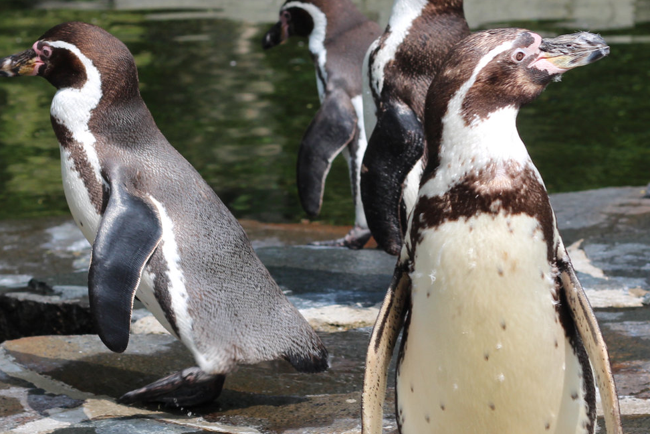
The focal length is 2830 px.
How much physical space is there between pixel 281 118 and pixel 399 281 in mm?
11852

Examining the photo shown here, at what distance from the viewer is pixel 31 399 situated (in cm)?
750

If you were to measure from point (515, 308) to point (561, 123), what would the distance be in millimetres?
11871

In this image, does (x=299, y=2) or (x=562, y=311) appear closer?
(x=562, y=311)

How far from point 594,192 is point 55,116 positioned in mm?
5589

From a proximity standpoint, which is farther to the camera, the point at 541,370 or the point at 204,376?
the point at 204,376

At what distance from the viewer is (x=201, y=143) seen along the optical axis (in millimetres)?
16087

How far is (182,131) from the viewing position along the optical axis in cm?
1662

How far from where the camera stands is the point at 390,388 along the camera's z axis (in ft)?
25.6

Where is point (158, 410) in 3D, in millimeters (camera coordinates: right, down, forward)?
(-439, 509, 7441)

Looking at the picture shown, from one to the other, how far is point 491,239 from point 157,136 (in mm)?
3054

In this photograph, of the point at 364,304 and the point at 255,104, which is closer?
the point at 364,304

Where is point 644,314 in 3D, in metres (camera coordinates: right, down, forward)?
(0.97, 0.30, 8.59)

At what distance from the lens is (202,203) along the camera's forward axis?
7956mm

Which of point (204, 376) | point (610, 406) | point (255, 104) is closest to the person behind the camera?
point (610, 406)

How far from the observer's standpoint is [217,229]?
792 cm

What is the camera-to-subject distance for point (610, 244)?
1062 centimetres

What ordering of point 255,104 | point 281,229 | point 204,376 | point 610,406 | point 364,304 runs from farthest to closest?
point 255,104, point 281,229, point 364,304, point 204,376, point 610,406

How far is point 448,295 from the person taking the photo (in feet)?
17.3

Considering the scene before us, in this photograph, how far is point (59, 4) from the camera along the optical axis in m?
24.4

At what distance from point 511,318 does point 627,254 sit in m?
5.07

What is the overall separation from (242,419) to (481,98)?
2171 millimetres

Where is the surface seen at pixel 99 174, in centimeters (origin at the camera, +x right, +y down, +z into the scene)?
(-62, -12, 783)
